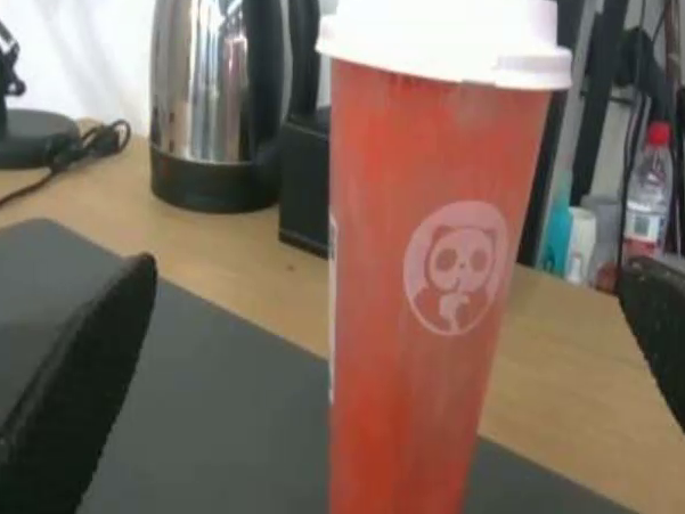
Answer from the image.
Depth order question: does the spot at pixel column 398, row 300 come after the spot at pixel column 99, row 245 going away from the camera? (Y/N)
N

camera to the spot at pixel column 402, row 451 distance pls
I'd estimate 20.7 cm.

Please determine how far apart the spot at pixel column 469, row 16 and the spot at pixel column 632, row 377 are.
roughly 34.1 cm

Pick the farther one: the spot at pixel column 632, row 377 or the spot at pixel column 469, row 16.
The spot at pixel column 632, row 377, by depth.

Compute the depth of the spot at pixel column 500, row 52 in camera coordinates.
Approximately 15.9 cm.

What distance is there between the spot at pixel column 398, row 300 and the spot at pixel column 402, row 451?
They're about 4.8 cm apart.

